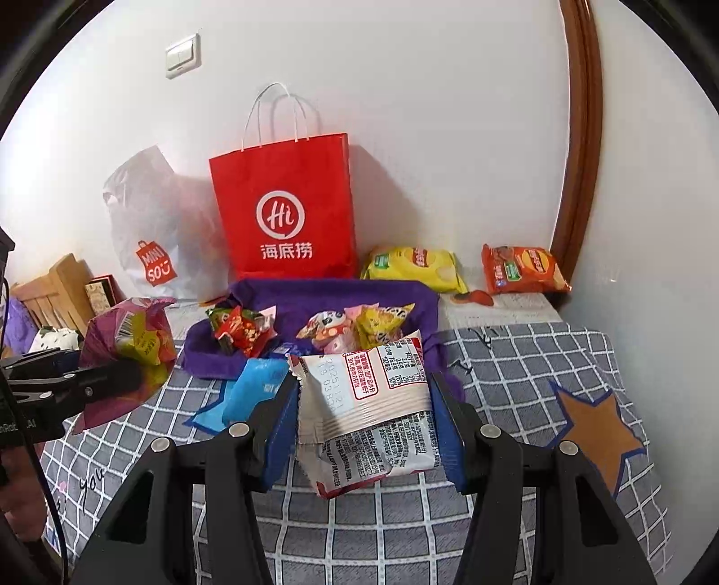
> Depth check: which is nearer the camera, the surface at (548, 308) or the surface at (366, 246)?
The surface at (548, 308).
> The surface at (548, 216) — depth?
~19 in.
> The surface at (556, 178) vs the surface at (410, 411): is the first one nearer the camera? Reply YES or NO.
NO.
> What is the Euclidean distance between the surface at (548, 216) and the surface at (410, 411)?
~24 in.
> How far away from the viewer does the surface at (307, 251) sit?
~18 in.
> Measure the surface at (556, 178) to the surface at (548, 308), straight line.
~11 in.
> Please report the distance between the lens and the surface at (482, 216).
~20 in.
